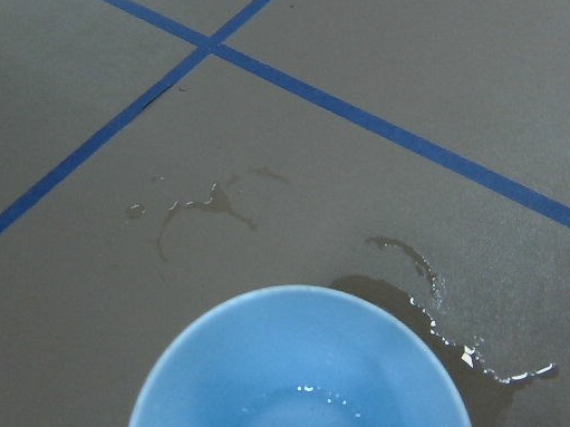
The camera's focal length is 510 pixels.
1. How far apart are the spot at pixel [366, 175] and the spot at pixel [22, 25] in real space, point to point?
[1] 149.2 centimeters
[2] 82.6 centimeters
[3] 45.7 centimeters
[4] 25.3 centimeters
[4]
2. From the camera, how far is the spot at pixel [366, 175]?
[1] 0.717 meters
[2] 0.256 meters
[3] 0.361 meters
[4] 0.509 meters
[2]
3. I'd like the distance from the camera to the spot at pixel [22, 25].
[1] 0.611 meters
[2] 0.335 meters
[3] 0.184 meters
[2]
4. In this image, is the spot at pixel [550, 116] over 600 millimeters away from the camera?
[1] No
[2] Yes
[1]
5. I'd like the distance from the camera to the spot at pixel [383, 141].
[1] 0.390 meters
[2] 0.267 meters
[2]
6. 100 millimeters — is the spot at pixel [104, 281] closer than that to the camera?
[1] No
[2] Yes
[1]
